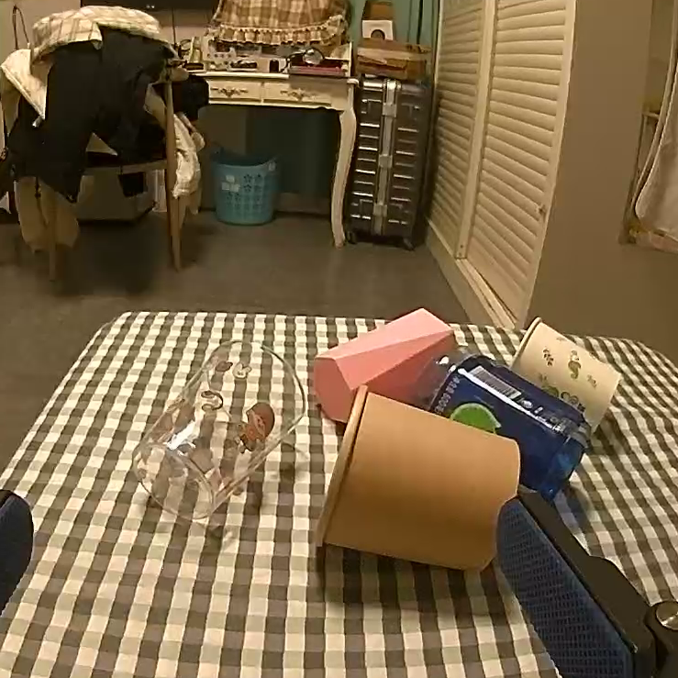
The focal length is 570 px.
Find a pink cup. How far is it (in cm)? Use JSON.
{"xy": [382, 364], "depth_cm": 38.1}
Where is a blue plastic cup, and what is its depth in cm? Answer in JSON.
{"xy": [515, 419], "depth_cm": 30.4}
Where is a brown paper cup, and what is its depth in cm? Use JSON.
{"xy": [418, 488], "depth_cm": 24.7}
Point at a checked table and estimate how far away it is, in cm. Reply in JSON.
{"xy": [285, 672], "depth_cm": 22.2}
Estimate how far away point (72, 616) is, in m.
0.243
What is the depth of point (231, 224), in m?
2.559
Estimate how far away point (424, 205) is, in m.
2.511
